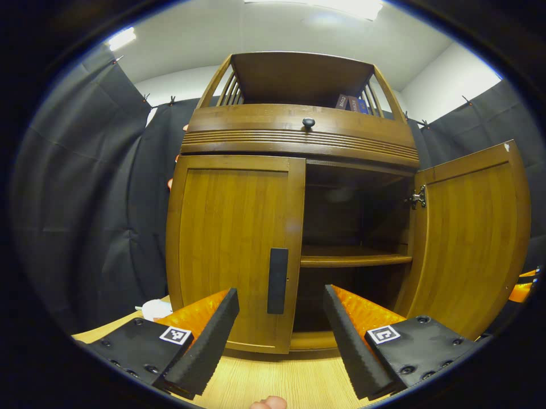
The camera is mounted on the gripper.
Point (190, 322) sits 8.1 centimeters from the camera.
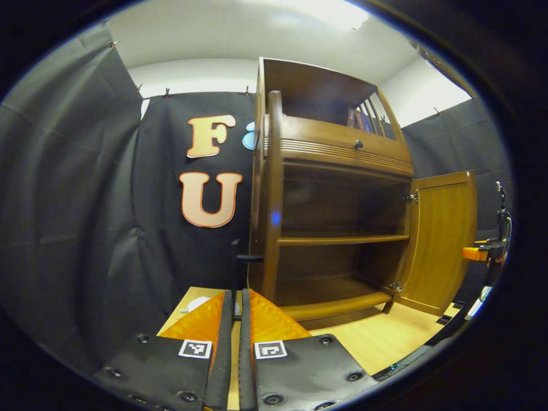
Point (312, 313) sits 51.1 centimeters from the camera.
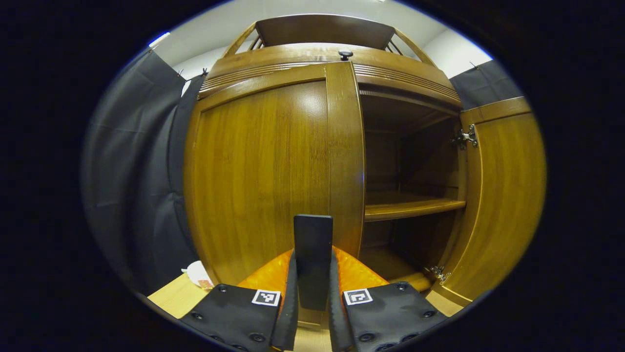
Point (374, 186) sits 57.9 centimeters from the camera.
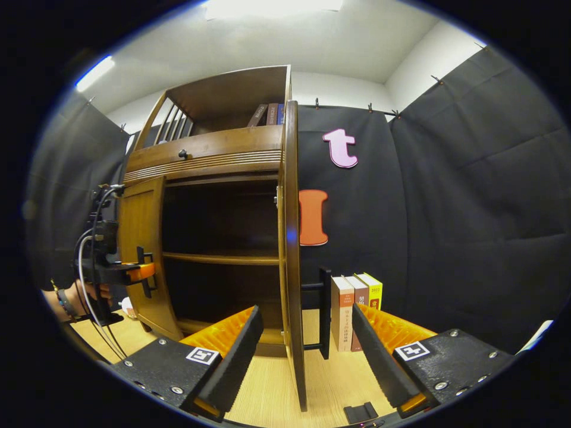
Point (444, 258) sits 64.4 centimeters from the camera.
